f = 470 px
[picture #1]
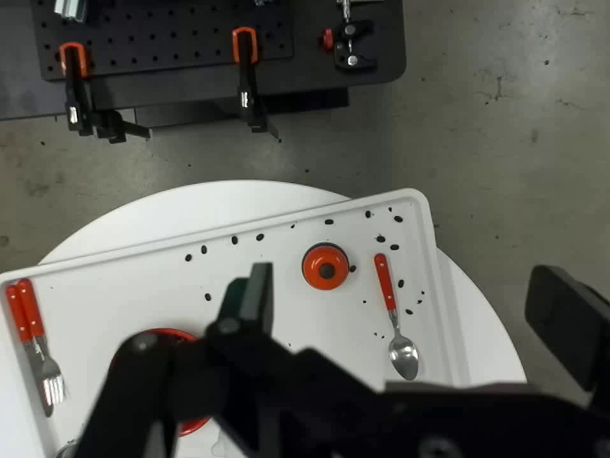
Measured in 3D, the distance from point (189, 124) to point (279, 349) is 149 cm.
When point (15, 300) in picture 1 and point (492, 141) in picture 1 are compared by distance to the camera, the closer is point (15, 300) in picture 1.
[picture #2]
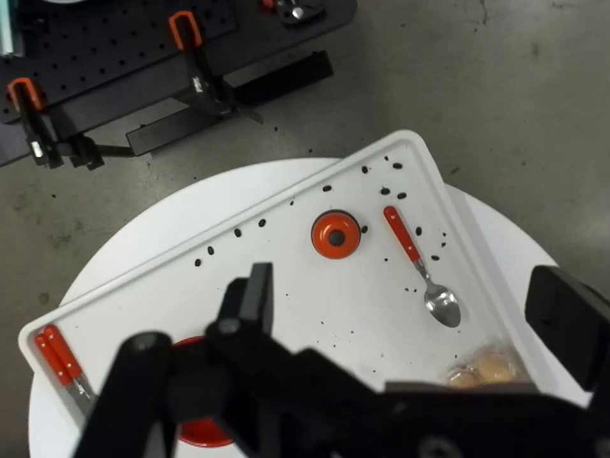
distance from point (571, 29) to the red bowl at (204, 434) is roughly 146 cm
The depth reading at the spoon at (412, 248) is 66 cm.
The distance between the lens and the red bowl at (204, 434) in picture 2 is 68 cm.
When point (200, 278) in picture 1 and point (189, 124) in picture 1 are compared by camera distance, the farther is point (189, 124) in picture 1.
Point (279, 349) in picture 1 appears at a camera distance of 11 cm.
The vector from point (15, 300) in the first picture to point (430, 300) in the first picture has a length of 63 cm.
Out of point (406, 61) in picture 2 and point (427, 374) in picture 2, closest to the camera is point (427, 374) in picture 2.
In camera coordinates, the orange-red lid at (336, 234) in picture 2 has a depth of 64 cm.
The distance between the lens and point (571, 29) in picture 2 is 136 cm.
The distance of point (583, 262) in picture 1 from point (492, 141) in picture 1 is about 50 cm.
